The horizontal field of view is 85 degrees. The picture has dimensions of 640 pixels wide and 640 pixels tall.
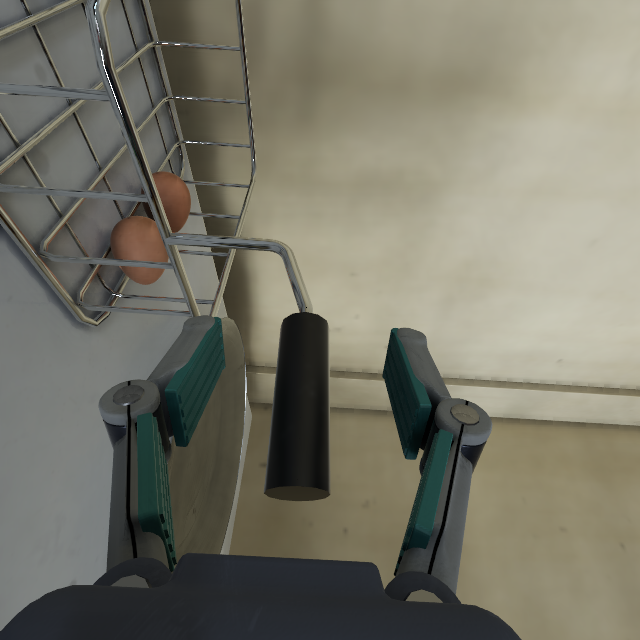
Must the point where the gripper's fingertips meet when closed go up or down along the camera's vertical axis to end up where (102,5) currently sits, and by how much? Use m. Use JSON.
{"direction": "up", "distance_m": 0.125}

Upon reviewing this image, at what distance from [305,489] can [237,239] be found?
5.16 inches

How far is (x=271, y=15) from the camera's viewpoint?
44.3 centimetres

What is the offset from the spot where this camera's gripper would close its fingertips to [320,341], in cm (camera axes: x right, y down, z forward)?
(0.6, -0.7, 0.7)

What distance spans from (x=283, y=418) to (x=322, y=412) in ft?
0.05

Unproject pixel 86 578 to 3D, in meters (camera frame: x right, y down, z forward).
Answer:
(-0.190, 0.211, 0.283)

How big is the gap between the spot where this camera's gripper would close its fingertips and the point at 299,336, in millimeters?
11

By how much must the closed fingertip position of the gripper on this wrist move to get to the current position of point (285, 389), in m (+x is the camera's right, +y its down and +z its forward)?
(-0.007, 0.010, -0.007)

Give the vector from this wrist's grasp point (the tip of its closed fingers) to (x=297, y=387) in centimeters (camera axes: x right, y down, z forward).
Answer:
(-0.2, 0.9, -0.8)

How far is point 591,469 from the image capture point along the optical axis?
119.5 cm

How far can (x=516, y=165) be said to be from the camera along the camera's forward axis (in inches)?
22.89

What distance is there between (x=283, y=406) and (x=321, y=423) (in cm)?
1.5

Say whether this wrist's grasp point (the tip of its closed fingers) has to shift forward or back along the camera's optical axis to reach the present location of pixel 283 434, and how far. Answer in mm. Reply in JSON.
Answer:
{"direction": "back", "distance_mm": 18}

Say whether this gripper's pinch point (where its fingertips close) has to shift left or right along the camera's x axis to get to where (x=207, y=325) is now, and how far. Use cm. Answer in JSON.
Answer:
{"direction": "left", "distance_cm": 3.6}

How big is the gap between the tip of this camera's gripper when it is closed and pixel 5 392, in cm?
18.4

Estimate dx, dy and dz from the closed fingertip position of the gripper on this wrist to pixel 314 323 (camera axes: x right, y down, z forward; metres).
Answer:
(0.004, -0.015, 0.011)

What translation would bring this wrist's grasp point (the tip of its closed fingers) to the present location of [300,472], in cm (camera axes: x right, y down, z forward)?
(0.0, 3.2, -2.7)

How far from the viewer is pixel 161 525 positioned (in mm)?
72

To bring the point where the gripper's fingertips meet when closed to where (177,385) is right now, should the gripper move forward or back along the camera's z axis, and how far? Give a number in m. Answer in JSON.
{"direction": "back", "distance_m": 0.034}

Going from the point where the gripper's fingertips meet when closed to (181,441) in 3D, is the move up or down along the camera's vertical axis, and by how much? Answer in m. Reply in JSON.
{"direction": "down", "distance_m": 0.022}
